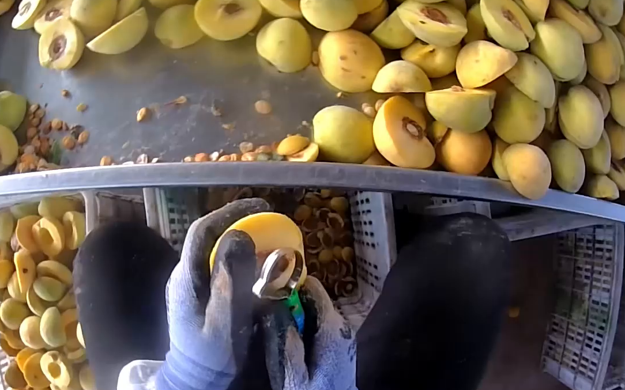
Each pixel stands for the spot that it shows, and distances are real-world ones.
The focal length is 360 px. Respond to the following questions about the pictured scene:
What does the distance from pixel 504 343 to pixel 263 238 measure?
785 millimetres

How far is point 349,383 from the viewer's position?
0.746 ft

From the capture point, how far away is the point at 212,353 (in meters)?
0.20

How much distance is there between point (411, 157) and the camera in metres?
0.34

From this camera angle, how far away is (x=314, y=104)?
0.38 m

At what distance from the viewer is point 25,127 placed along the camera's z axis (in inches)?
13.71

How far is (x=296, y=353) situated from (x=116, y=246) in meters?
0.30

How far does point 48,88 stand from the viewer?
0.36 metres

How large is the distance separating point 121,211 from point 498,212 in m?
0.86

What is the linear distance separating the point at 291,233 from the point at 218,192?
1.806 feet

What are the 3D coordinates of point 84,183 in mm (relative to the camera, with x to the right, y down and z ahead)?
(-223, -19, 300)

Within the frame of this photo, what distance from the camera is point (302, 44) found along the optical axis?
1.193 feet

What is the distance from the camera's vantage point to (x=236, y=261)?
19.8cm

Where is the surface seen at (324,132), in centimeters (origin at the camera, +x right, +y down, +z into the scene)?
(1.4, -6.2, 35.2)

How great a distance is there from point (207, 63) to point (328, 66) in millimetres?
136

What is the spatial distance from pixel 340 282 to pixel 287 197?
207 mm

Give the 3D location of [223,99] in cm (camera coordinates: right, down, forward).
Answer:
(-9.3, -10.7, 37.3)

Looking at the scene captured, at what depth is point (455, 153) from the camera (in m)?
0.35
